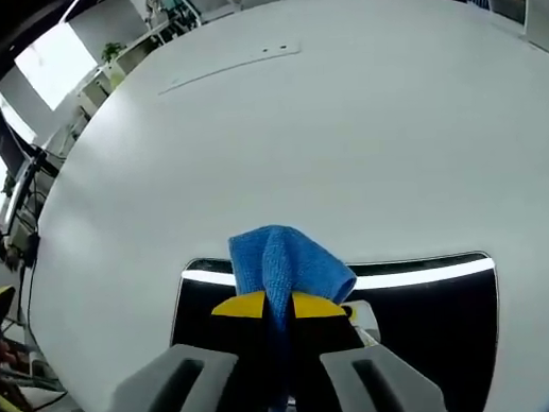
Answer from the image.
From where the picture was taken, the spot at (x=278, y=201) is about 17.4 cm away.
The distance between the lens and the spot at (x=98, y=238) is 21.8 cm.
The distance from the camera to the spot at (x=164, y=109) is 30.9 cm.
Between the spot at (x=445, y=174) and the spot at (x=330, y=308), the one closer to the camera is the spot at (x=330, y=308).
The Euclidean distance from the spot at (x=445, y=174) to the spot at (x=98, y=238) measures 37.7 cm.
